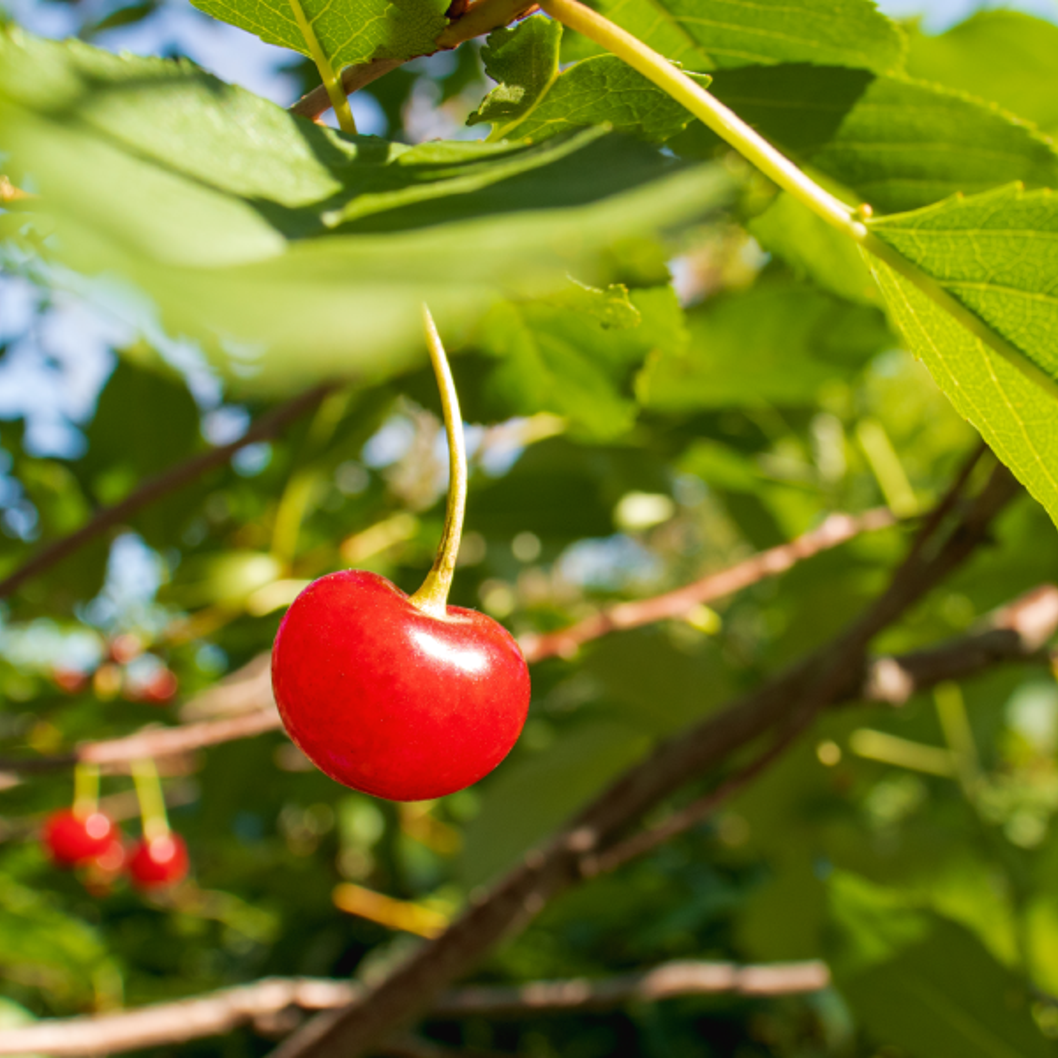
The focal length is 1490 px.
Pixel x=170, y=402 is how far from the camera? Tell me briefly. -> Looks like 0.346 metres.
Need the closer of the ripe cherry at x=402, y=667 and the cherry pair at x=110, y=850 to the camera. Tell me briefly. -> Looks like the ripe cherry.
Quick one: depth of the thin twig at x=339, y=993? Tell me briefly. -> 0.275 metres from the camera.
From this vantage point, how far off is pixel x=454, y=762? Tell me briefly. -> I'd estimate 0.136 metres.
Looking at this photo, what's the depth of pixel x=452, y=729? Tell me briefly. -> Approximately 0.135 metres.
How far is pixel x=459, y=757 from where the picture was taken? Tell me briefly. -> About 0.136 metres from the camera.
